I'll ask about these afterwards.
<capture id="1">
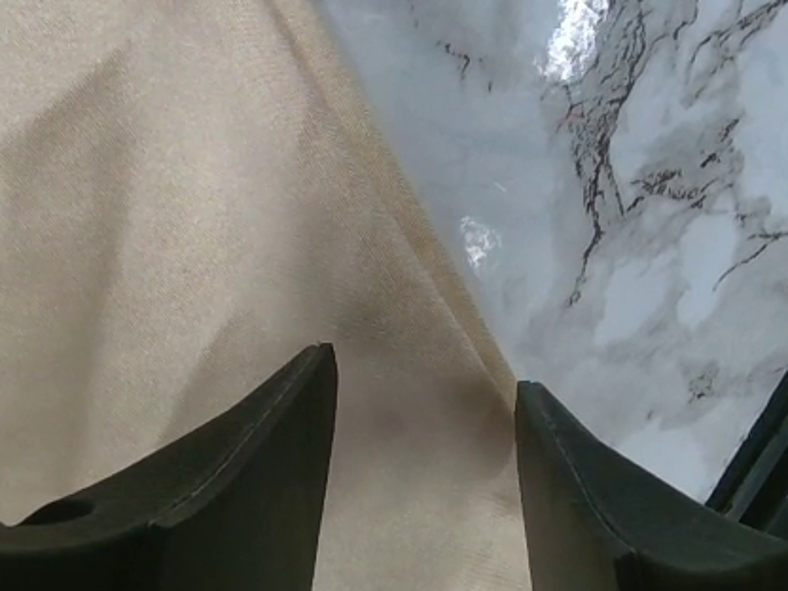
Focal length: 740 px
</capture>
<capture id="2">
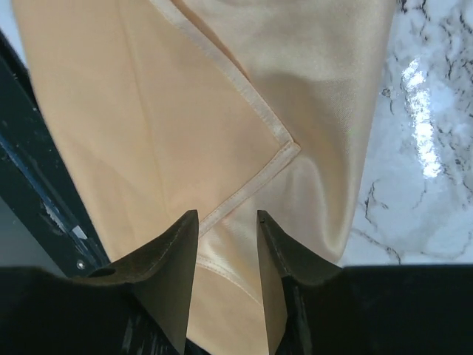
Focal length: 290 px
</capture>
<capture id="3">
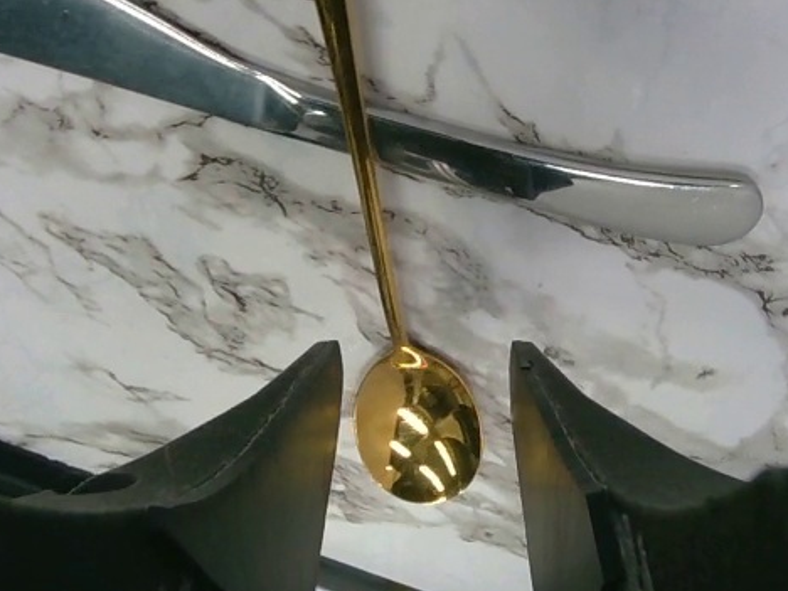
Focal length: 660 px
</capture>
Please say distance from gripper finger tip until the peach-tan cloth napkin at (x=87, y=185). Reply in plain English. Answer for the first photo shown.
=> The distance separating the peach-tan cloth napkin at (x=87, y=185) from the fingertips is 78 millimeters.
